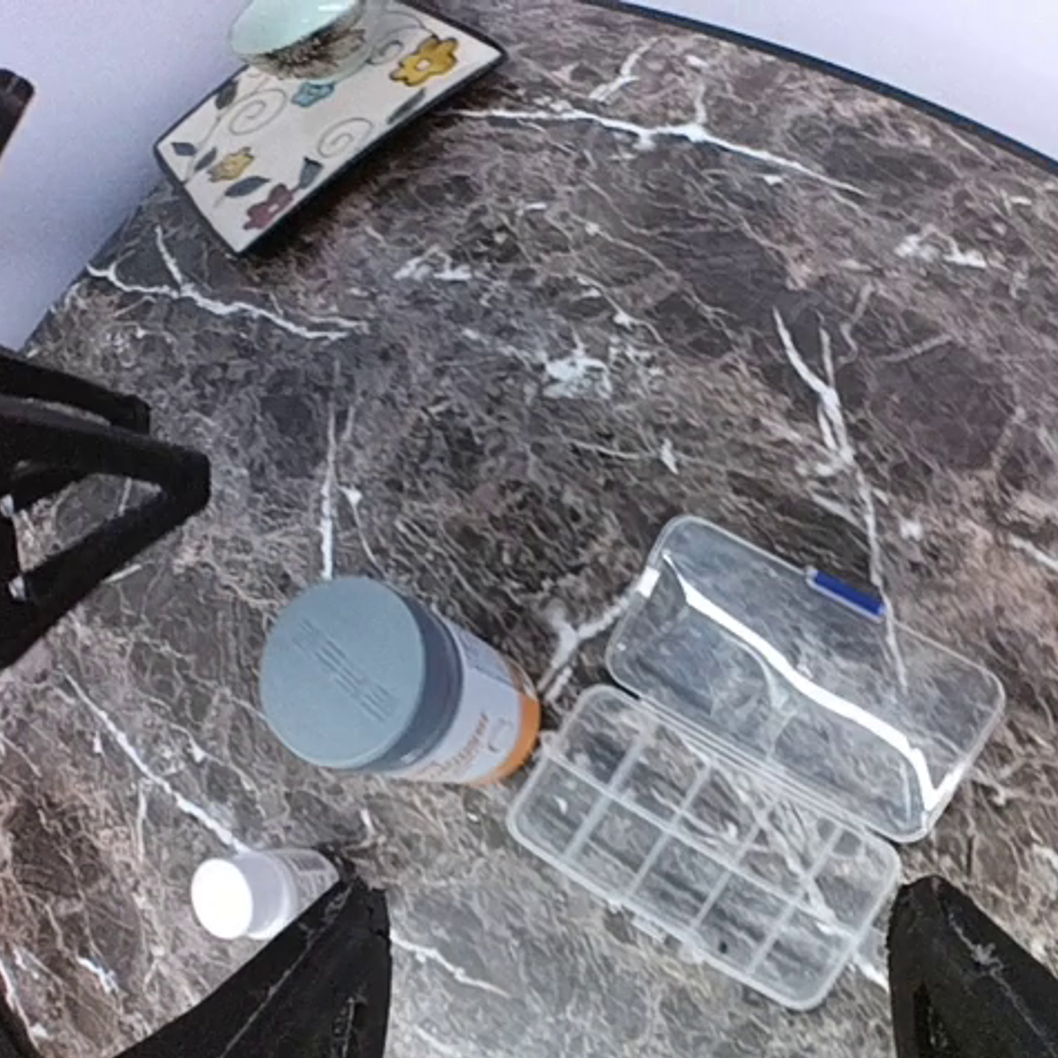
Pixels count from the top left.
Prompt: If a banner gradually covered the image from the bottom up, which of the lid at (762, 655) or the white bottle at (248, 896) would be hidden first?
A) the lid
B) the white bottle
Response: B)

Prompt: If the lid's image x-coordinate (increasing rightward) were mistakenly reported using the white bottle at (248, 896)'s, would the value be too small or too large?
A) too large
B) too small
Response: B)

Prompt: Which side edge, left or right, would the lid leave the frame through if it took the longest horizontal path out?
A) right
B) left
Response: B)

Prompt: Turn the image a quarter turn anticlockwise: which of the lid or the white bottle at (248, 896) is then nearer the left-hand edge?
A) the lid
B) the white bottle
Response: A)

